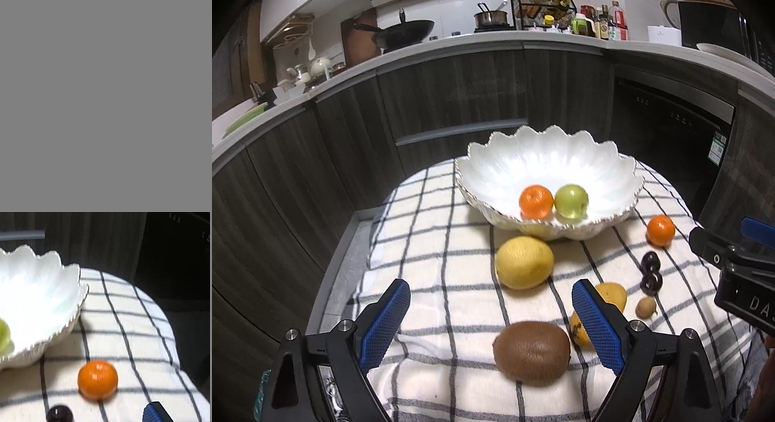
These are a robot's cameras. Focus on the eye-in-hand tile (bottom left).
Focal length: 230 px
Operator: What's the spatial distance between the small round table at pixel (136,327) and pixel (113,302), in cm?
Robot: roughly 7.2 cm
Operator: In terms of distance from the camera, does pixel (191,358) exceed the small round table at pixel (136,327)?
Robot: yes
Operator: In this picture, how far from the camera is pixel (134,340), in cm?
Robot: roughly 34.7 cm
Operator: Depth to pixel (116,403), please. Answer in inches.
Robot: roughly 10.1 in
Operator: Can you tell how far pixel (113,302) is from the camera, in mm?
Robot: roughly 418 mm
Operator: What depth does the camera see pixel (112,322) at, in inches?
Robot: roughly 14.7 in
